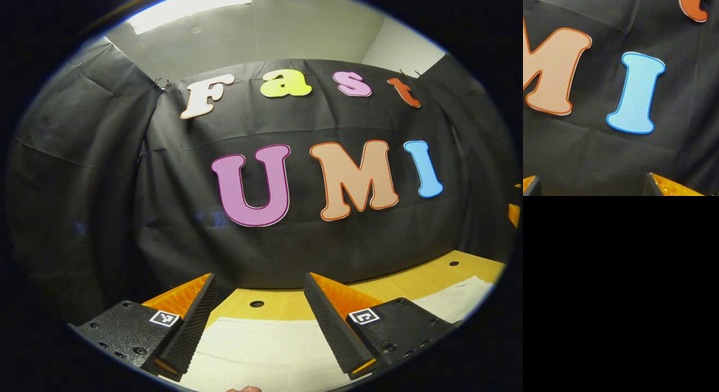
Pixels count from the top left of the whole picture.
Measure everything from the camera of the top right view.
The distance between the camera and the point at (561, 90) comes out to 652mm.
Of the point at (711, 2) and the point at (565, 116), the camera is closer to the point at (565, 116).
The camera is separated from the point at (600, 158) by 687mm.
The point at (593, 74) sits 679mm from the camera.
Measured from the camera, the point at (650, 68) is 729mm away.
